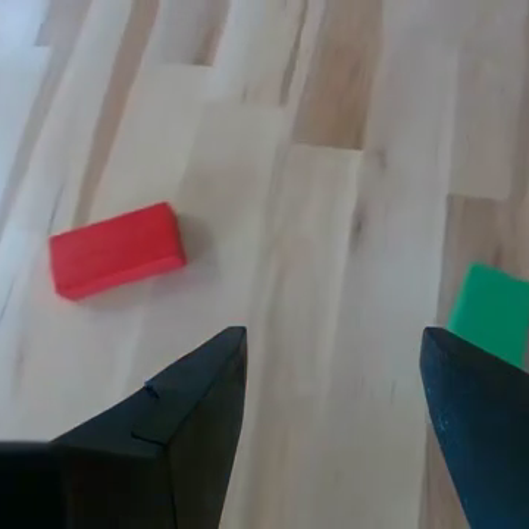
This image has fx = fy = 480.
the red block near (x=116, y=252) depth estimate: 223 mm
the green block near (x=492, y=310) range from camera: 204 mm
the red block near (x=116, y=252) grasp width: 32 mm
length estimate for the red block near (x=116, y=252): 63 mm
